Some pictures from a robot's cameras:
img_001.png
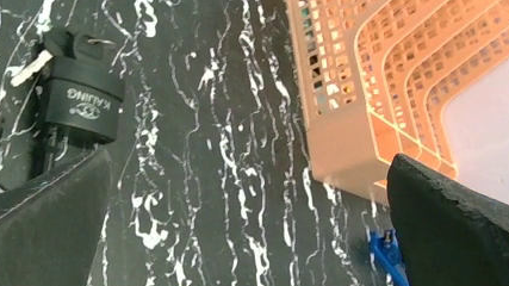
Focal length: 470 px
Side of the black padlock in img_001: left.
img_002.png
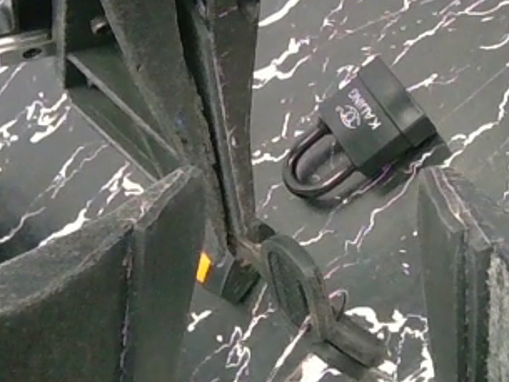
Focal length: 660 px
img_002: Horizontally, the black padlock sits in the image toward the right.
